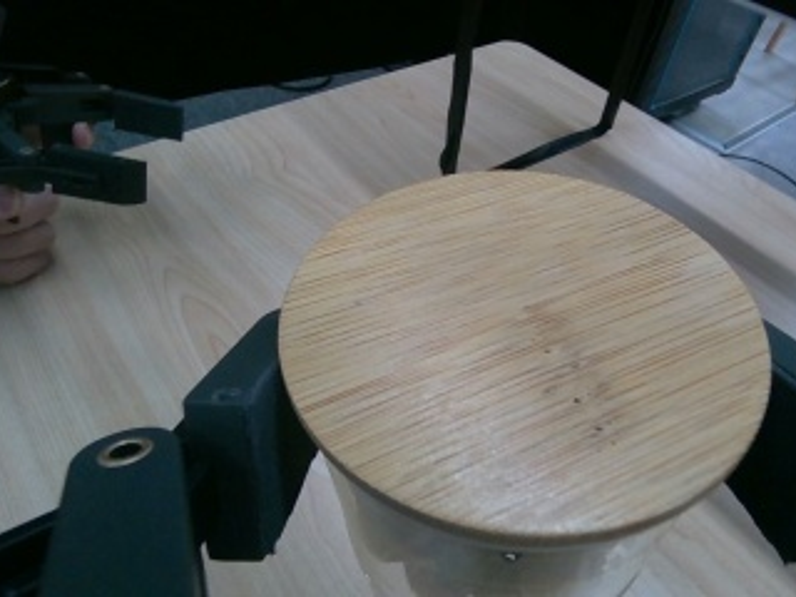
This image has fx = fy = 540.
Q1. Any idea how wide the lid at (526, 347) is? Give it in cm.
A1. roughly 6.5 cm

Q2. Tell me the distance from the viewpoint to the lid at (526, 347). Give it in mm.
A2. 72 mm.

